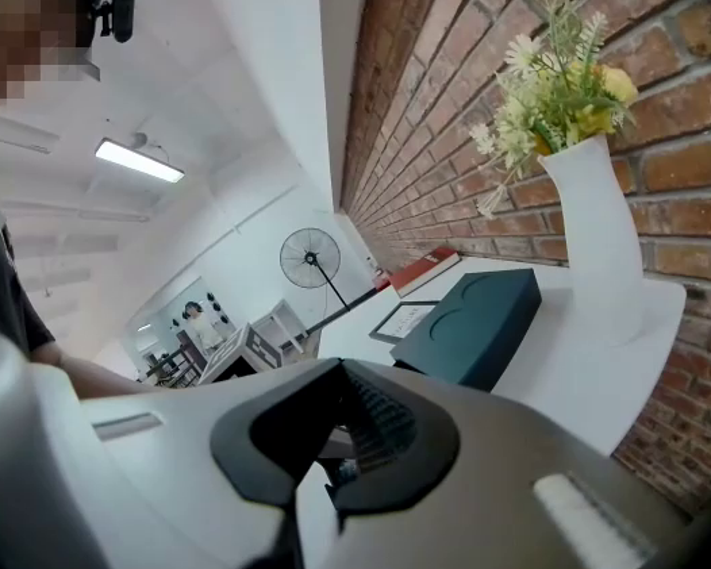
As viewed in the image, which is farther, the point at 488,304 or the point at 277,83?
the point at 277,83

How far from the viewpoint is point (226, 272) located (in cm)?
306.9

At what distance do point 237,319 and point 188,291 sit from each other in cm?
110.7

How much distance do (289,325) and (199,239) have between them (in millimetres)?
2166

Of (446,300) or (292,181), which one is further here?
(292,181)

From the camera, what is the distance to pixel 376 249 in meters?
2.377

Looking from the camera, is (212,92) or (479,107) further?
(212,92)

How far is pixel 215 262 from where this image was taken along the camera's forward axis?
3.013 m

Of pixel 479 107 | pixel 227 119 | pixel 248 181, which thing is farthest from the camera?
pixel 248 181

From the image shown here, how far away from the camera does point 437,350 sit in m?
0.287

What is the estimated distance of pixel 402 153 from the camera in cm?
61.0

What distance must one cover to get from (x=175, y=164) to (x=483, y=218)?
3.633 m

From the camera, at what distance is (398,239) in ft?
4.349

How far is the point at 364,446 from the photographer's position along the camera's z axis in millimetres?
91

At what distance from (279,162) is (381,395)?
3.563m

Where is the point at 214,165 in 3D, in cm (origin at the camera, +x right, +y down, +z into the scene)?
(-238.0, -196.4, 262.3)

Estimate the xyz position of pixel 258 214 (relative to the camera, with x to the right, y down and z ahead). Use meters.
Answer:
(-1.549, -1.109, 2.924)

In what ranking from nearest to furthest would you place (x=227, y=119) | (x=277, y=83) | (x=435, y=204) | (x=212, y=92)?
(x=435, y=204) → (x=277, y=83) → (x=212, y=92) → (x=227, y=119)

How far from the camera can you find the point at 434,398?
0.074 m

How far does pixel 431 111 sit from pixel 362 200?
1.198m

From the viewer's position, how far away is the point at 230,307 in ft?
10.518

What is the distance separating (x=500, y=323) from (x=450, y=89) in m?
0.438

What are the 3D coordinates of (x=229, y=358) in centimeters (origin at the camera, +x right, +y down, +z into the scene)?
(-11.0, 6.8, 15.8)
